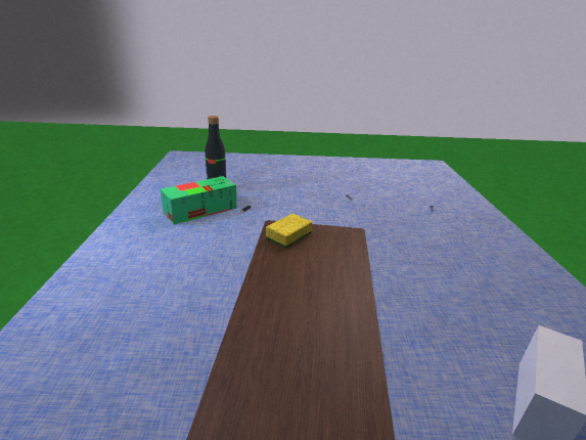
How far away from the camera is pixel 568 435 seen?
0.45 metres

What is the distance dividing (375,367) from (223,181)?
0.66m

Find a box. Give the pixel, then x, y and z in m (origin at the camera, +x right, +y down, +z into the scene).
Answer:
(198, 199), at (-0.249, -0.055, 0.963)

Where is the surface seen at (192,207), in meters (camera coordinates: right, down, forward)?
(-0.265, -0.034, 0.961)

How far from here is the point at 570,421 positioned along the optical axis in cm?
44.2

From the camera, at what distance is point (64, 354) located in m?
0.56

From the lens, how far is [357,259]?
0.84 meters

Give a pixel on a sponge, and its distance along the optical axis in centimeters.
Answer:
(288, 230), 87.6 centimeters

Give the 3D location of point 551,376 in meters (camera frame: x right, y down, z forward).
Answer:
(0.330, 0.199, 0.476)

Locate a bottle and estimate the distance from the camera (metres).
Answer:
(215, 150), 1.052 metres

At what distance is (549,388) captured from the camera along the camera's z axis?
459 mm

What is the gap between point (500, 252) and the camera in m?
0.90

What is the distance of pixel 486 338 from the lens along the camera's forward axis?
64.5 cm

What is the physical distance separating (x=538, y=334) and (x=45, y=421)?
692 mm

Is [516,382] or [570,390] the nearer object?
[570,390]

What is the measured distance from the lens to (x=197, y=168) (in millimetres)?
1323

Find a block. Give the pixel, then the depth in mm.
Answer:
(551,392), 454 mm

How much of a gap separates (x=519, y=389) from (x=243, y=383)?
0.40 metres

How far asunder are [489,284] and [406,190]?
1.629ft

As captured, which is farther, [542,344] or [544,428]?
[542,344]
